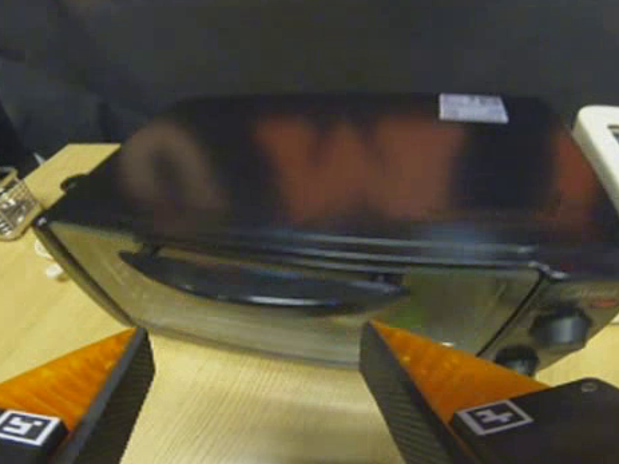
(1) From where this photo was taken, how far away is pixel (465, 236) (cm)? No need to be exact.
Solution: About 22 centimetres.
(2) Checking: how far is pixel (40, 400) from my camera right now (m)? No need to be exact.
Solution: About 0.09 metres.
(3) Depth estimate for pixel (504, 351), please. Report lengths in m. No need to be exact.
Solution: About 0.27 metres.
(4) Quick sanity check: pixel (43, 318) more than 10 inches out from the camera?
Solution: Yes.
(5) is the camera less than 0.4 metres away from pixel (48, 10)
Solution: No.
